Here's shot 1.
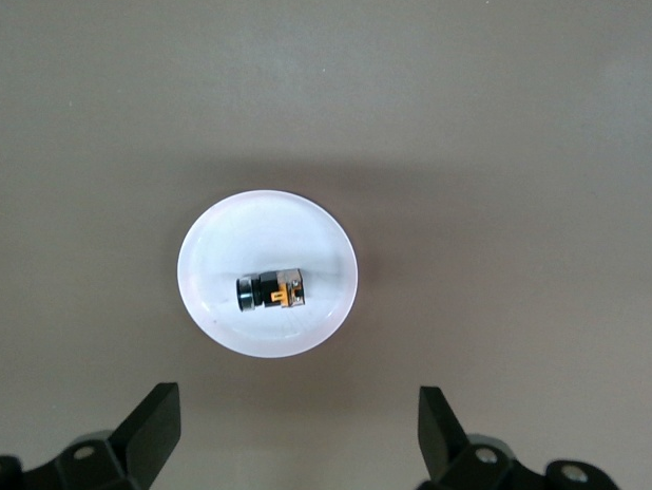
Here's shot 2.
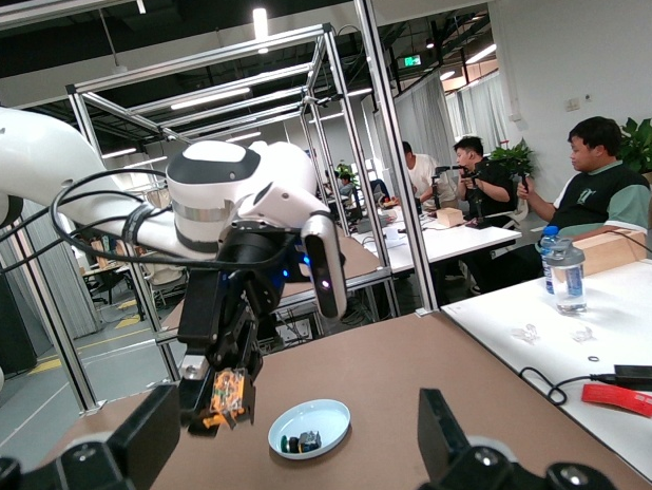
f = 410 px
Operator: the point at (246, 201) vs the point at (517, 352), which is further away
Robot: the point at (517, 352)
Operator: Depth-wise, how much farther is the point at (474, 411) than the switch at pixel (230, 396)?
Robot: 41.1 centimetres
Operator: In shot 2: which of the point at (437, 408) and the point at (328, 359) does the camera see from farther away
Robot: the point at (328, 359)
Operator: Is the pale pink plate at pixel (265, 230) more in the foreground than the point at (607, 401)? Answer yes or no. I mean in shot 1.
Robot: yes
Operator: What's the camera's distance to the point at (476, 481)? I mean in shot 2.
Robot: 9.5 centimetres
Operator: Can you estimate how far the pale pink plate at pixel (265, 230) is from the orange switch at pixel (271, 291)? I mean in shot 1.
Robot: 6.5 centimetres
